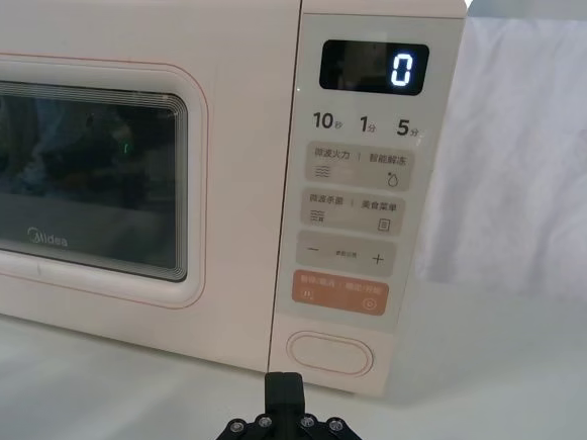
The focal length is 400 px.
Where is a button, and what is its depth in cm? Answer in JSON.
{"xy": [311, 349], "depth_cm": 26.6}
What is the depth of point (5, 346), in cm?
30.9
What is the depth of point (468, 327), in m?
0.388
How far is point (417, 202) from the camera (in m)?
0.217
